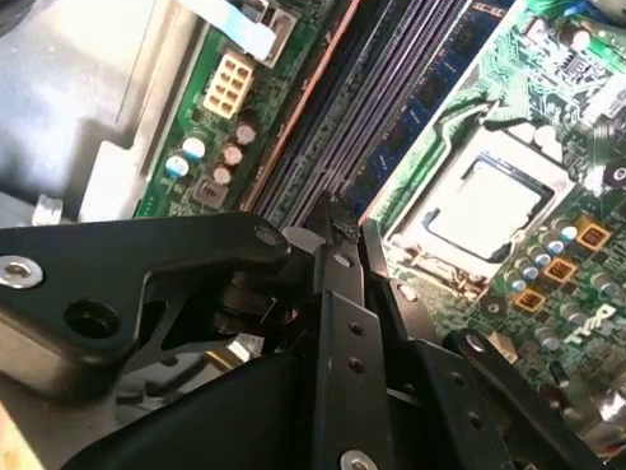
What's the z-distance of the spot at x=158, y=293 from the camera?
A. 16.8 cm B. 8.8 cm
B
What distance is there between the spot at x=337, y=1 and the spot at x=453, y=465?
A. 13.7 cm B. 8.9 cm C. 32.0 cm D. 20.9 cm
A
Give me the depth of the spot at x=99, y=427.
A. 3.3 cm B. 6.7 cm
B
